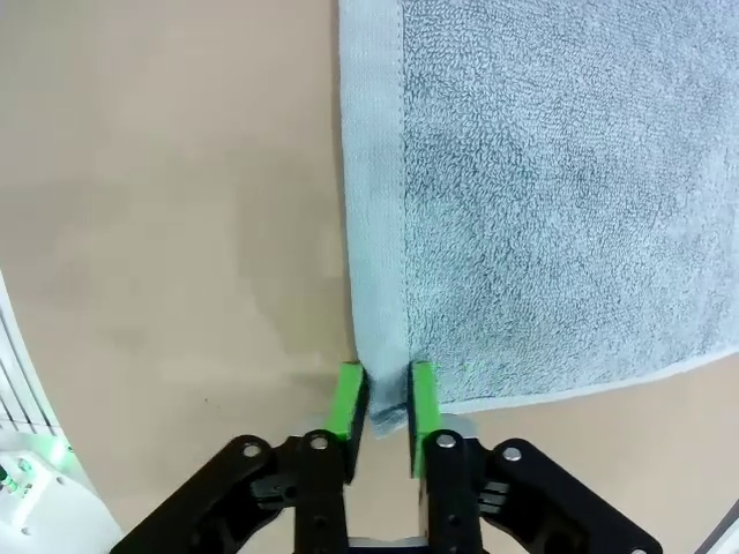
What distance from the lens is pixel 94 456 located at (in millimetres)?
161

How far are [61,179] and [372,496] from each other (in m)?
0.189

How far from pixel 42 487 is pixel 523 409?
45.2 centimetres

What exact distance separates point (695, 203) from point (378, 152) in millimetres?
139

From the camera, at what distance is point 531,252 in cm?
14.1

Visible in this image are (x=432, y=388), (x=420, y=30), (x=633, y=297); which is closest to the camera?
(x=420, y=30)

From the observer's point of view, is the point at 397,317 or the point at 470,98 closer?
the point at 470,98

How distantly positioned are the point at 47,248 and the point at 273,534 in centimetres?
17.6

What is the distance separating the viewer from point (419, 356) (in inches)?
6.00

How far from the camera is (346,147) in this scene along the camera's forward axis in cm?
12.1

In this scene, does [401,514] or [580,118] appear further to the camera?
[401,514]

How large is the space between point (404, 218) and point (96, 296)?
0.114m

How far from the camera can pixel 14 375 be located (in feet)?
0.953

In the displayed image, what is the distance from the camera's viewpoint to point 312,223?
0.426ft

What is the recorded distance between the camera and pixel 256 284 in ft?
0.445

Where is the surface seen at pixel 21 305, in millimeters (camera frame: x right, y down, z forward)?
(-142, 7, 127)

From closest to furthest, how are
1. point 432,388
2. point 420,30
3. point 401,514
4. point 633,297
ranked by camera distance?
point 420,30 < point 432,388 < point 633,297 < point 401,514

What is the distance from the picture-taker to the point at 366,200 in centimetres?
12.8

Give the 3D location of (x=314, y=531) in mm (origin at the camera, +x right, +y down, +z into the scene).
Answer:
(-11, 49, 74)

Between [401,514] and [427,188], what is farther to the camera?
[401,514]

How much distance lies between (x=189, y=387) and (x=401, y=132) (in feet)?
0.395

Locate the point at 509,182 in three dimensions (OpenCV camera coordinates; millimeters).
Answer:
(45, -34, 130)

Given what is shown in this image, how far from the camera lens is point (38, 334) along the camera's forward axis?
133 millimetres
